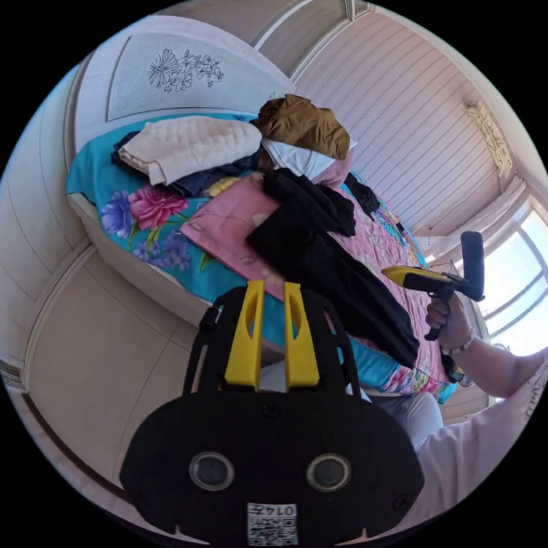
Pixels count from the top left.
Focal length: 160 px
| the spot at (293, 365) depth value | 6.5 centimeters. |
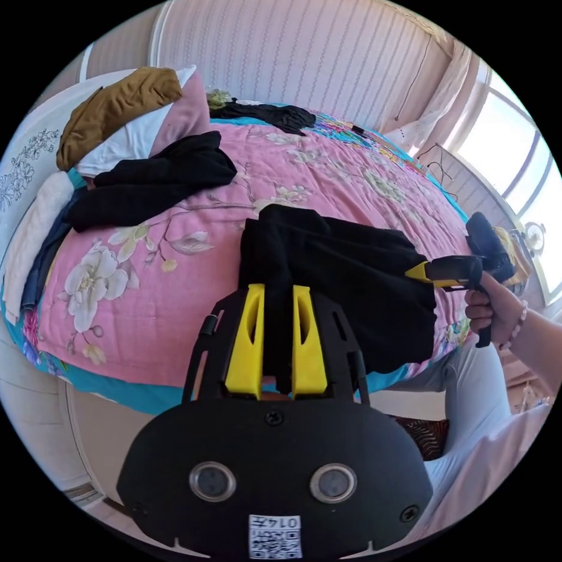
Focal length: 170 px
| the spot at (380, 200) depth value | 40.7 centimeters. |
